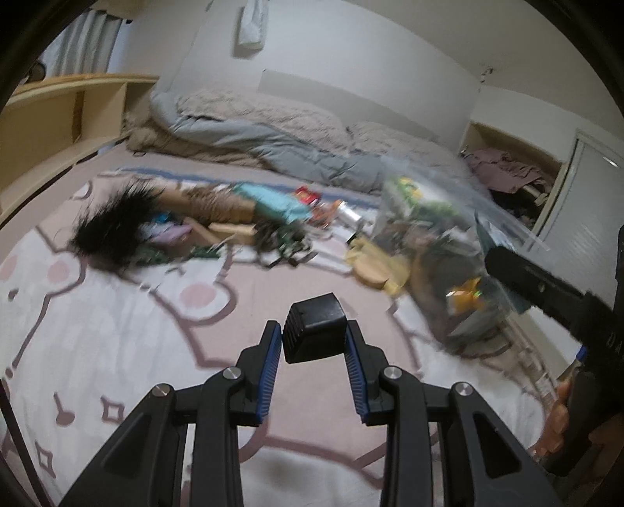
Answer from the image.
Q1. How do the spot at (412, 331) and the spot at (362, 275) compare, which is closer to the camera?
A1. The spot at (412, 331).

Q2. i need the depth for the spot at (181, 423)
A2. 0.061m.

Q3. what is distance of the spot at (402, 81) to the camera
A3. 1.008m.

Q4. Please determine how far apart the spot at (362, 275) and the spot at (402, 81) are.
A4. 1.342m.

